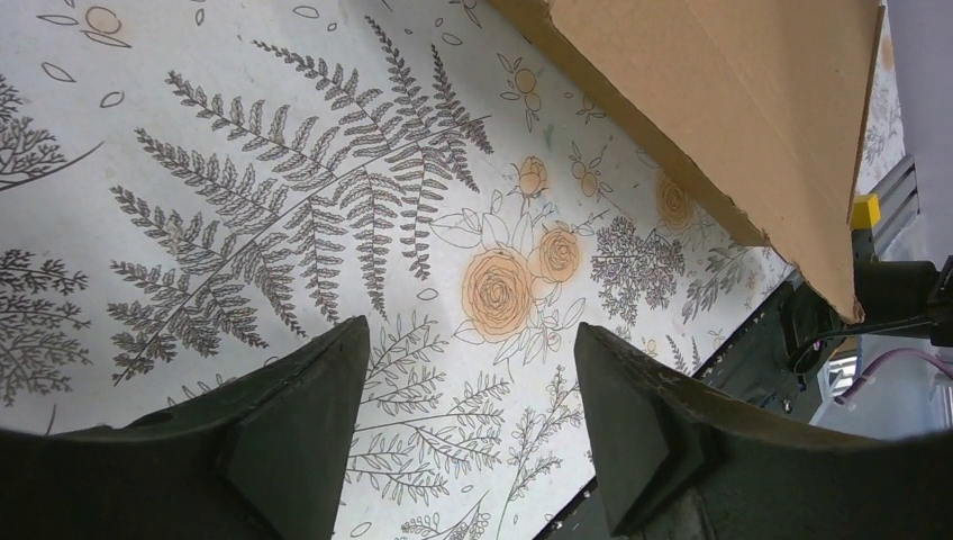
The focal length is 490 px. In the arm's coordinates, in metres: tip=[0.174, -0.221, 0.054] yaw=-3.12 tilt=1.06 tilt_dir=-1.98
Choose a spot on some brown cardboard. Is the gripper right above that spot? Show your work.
Brown cardboard: at (729, 81)
Going straight down, the gripper lands at: (403, 328)
Error right in the image ≈ 0.117 m
Error up in the image ≈ 0.103 m
Image right, in the arm's axes = (cos(yaw), sin(yaw)) = (cos(-3.12), sin(-3.12)) = (-1.000, -0.022)
Image up, in the arm's axes = (-sin(yaw), cos(yaw)) = (0.022, -1.000)
Move = error right * image right + error up * image up = 0.117 * (-1.000, -0.022) + 0.103 * (0.022, -1.000) = (-0.115, -0.106) m
Target = tip + move = (0.174, -0.221) + (-0.115, -0.106) = (0.059, -0.327) m
Length of the move = sqrt((-0.115)^2 + (-0.106)^2) = 0.156 m
Lined up (within 0.02 m)? 0.156 >= 0.02, so no
